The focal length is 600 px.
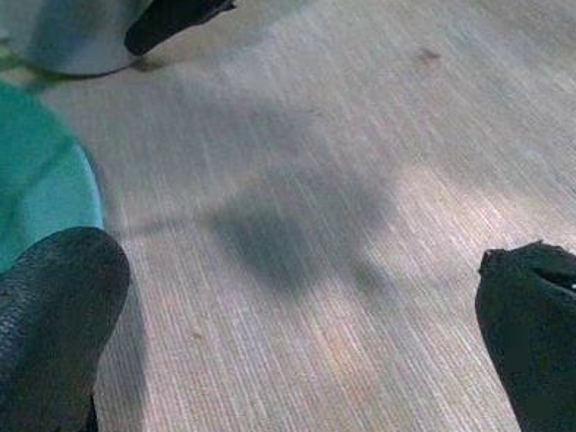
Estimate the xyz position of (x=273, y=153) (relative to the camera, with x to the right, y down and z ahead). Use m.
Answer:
(-0.006, -0.023, 0.222)

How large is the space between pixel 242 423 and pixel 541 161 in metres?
0.139

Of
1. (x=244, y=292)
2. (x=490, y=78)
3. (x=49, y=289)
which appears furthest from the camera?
(x=490, y=78)

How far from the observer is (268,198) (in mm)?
208

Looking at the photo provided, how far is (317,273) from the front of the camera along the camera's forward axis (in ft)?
0.618

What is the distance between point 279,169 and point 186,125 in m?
0.044

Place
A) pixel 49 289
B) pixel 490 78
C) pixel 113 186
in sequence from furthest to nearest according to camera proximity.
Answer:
1. pixel 490 78
2. pixel 113 186
3. pixel 49 289

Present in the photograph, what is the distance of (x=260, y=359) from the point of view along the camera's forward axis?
0.558ft

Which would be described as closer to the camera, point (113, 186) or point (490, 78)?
point (113, 186)

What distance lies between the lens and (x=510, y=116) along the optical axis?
232mm

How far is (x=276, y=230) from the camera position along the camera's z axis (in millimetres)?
199

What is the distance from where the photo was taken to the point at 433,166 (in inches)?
8.51

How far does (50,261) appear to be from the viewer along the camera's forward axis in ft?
0.263

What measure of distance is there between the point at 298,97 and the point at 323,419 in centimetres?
13.1

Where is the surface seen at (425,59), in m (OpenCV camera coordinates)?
(0.058, -0.067, 0.256)

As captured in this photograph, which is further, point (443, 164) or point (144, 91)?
point (144, 91)

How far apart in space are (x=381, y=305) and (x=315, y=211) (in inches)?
1.62

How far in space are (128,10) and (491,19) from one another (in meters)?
0.160

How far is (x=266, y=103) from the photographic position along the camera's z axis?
0.240 metres

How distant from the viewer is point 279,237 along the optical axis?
197 mm

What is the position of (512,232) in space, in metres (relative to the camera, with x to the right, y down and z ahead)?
(0.072, 0.005, 0.197)

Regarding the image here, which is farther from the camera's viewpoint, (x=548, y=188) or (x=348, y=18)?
(x=348, y=18)
